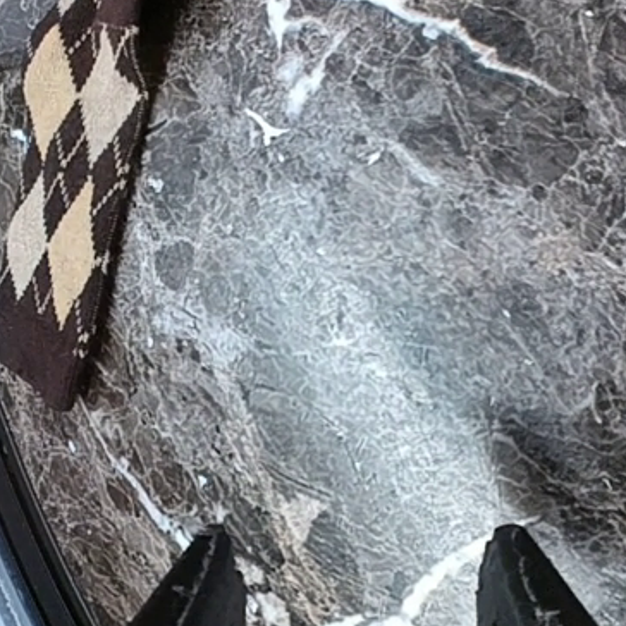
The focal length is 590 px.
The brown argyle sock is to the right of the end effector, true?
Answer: No.
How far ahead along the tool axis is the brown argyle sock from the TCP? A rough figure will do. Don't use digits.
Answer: Six inches.
